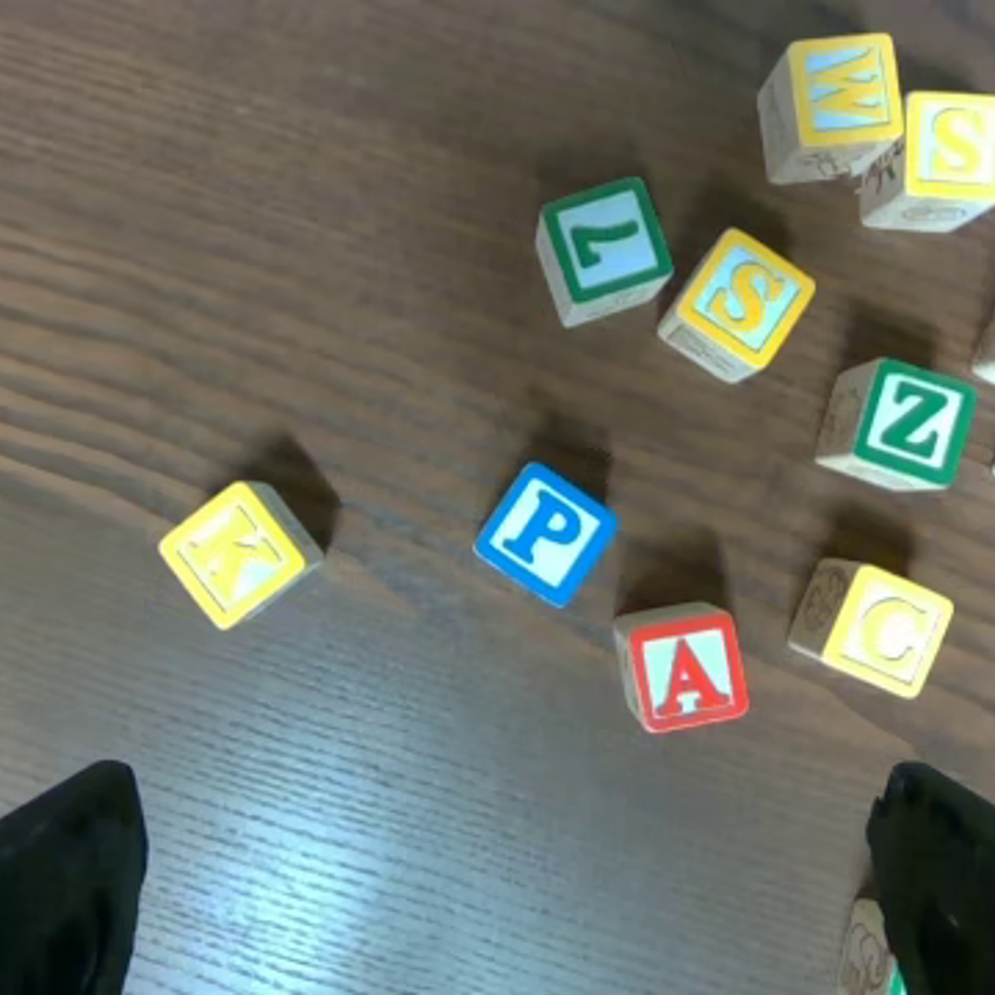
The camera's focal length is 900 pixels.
A card covers exactly one half of the image, right or left. Which half must it be if the yellow-bordered cube @ x=239, y=551 is hidden?
Options: left | right
left
From the wrist camera's view, if the gripper slides left, is it moving away from or toward the yellow-bordered cube @ x=239, y=551?
Options: away from | toward
toward
